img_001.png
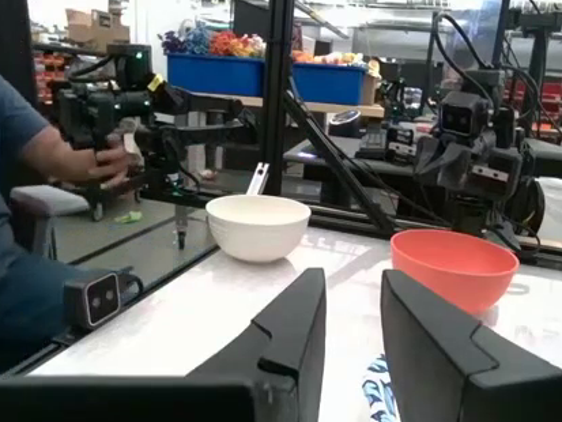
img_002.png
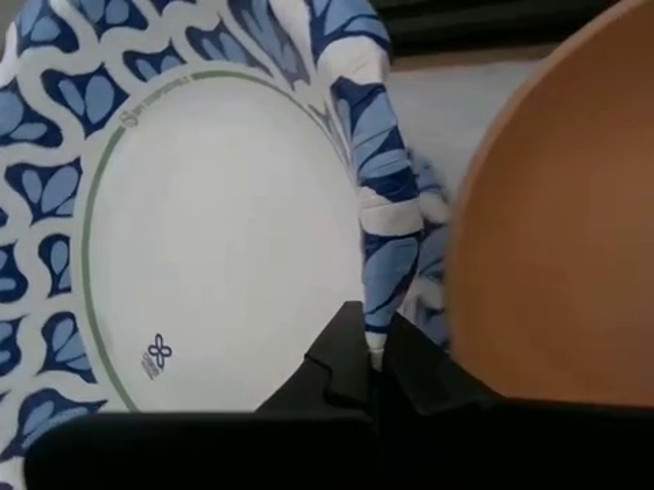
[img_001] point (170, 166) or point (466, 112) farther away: Point (170, 166)
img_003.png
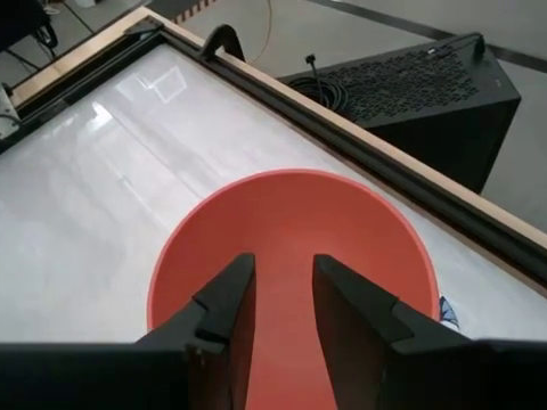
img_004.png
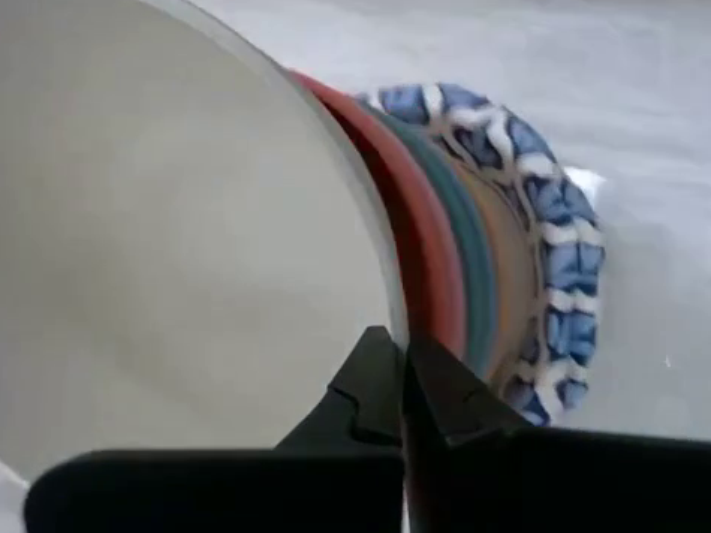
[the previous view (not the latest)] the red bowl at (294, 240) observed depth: 26.4 cm
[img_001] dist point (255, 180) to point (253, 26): 298.0 cm
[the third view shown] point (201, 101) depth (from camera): 56.0 cm
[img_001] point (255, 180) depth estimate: 82.4 cm
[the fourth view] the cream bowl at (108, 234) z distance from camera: 16.1 cm
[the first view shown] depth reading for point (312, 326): 7.6 cm
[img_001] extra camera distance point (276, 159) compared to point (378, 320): 32.8 cm
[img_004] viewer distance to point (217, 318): 16.6 cm
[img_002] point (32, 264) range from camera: 16.1 cm
